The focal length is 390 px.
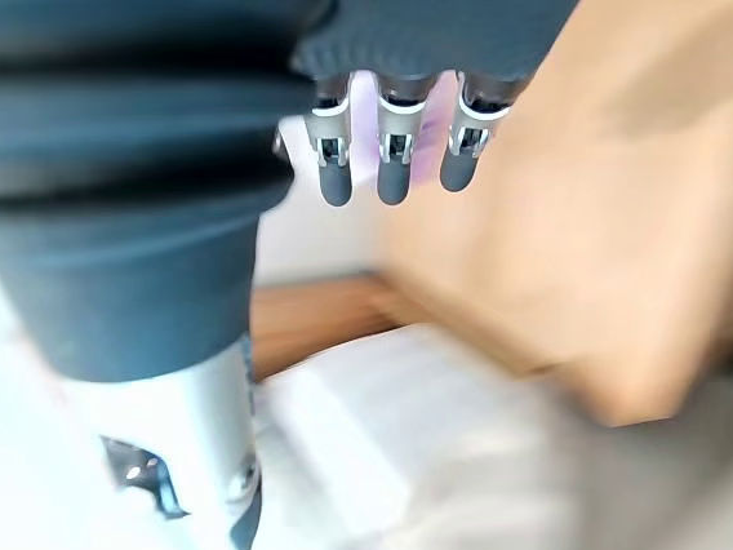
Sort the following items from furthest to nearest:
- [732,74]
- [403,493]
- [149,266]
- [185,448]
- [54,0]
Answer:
[403,493]
[732,74]
[185,448]
[149,266]
[54,0]

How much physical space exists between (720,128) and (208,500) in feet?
1.07

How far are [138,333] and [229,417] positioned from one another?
39 millimetres

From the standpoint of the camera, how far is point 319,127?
0.446 feet

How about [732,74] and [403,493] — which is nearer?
[732,74]

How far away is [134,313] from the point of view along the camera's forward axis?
65mm

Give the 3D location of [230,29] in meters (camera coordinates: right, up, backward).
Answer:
(-0.016, 0.028, -0.046)

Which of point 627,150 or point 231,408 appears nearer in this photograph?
point 231,408

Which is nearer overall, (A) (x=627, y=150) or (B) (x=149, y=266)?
(B) (x=149, y=266)

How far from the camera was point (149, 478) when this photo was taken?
9.9cm

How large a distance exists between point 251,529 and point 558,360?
1.174ft

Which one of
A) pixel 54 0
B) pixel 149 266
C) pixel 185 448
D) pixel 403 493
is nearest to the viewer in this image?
pixel 54 0

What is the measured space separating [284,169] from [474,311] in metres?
0.45

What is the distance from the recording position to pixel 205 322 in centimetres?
7.3

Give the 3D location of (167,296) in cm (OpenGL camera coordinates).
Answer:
(-3.4, -0.4, -6.6)

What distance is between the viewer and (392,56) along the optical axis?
0.07 m

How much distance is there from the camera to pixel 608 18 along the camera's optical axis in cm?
27.1

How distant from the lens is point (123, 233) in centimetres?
5.3

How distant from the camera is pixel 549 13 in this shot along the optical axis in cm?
6.8

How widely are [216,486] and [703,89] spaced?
32.6 centimetres

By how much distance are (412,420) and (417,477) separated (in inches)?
2.33

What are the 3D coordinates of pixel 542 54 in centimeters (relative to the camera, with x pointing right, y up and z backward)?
(3.5, 4.4, -7.9)

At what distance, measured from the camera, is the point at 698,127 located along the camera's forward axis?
0.802 ft
